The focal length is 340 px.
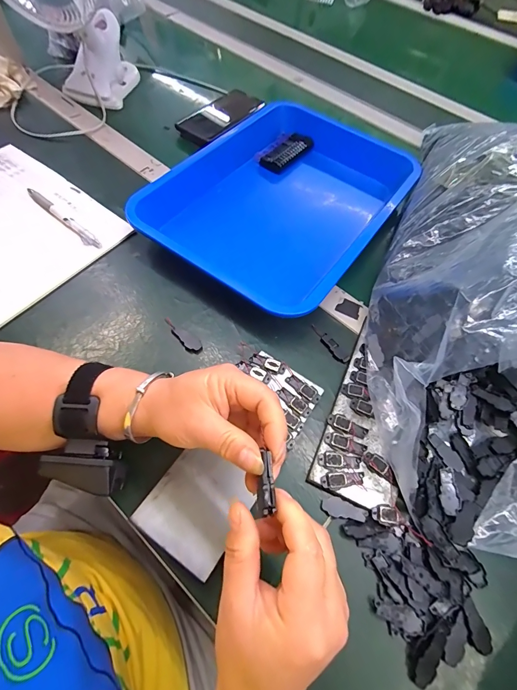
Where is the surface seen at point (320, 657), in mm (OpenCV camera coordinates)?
(30, 153, 166)

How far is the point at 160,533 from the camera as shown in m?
0.281

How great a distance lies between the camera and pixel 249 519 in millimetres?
201

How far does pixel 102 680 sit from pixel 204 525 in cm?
11.1

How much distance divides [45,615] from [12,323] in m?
0.283

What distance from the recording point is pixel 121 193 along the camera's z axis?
18.78 inches

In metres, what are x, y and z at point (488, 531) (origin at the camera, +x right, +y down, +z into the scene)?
(0.197, 0.159, 0.290)

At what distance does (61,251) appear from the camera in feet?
1.553

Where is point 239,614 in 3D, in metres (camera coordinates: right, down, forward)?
(-0.010, 0.146, 0.183)

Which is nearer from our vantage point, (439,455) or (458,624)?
(458,624)

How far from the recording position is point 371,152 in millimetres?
522

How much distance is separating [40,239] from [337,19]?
1248 mm

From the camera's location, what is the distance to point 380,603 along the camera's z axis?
270 millimetres

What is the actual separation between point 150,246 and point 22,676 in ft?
1.322

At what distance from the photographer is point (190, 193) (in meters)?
0.469

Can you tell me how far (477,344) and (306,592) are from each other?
0.612ft

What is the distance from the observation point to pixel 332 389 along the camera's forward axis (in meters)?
0.356

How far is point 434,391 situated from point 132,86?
0.732 metres

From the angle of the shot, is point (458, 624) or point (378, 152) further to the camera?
point (378, 152)

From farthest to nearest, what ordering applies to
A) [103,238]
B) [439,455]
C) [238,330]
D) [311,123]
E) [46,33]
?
[46,33]
[311,123]
[103,238]
[238,330]
[439,455]

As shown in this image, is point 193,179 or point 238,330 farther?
point 193,179

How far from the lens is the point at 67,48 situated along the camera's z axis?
667 millimetres

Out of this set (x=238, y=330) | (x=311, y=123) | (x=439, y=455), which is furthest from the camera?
(x=311, y=123)
